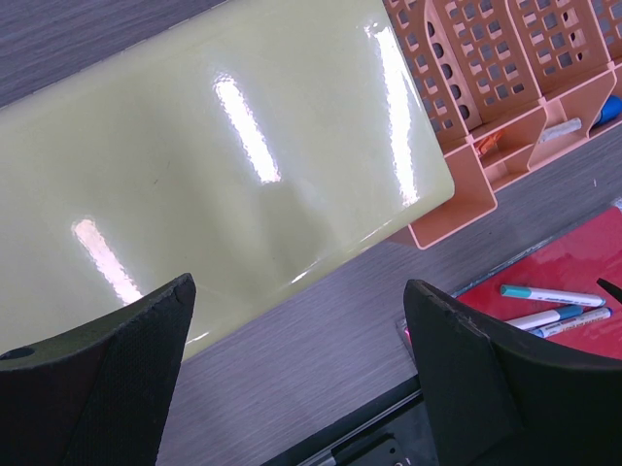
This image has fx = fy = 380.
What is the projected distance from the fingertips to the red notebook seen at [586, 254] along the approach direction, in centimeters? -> About 18.3 cm
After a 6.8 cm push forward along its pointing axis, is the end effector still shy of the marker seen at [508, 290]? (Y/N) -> Y
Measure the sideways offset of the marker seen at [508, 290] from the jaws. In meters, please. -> Right: 0.223 m
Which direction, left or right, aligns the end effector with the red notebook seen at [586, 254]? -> Right
